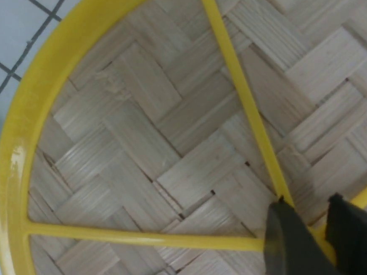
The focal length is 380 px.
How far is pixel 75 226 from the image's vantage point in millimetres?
154

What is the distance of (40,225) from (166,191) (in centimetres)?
5.4

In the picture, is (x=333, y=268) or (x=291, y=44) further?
(x=291, y=44)

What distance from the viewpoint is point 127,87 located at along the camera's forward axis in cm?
15.1

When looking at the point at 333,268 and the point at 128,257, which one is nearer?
the point at 333,268

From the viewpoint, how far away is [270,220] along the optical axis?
0.12 metres

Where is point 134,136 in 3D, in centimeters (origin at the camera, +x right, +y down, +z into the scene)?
(-2.0, 0.0, 15.2)

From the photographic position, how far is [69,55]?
0.15 meters

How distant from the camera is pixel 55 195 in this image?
154 millimetres

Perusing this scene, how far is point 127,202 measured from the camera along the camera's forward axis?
0.15 m

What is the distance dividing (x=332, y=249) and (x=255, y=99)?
58mm

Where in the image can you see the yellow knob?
(321, 238)

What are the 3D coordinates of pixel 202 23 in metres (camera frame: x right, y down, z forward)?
(0.007, -0.044, 0.147)

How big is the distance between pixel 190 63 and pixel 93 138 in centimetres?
4.9

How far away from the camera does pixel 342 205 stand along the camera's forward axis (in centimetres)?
11.7

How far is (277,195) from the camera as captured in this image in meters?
0.14

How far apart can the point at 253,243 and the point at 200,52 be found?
7.6cm
